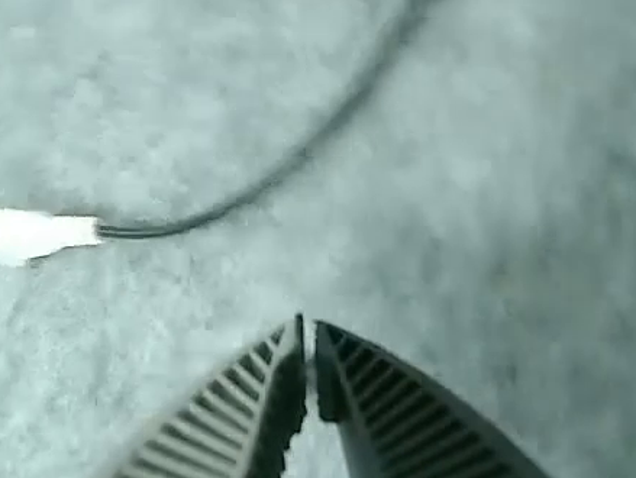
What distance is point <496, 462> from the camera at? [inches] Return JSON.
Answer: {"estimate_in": 3.5}
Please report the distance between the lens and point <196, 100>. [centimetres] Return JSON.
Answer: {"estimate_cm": 19.0}
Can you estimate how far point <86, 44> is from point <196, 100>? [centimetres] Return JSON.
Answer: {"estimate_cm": 4.8}
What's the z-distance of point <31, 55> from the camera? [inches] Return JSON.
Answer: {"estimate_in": 8.7}
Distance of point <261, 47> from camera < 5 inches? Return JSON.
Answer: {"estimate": false}
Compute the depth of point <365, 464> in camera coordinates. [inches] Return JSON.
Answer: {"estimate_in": 3.7}
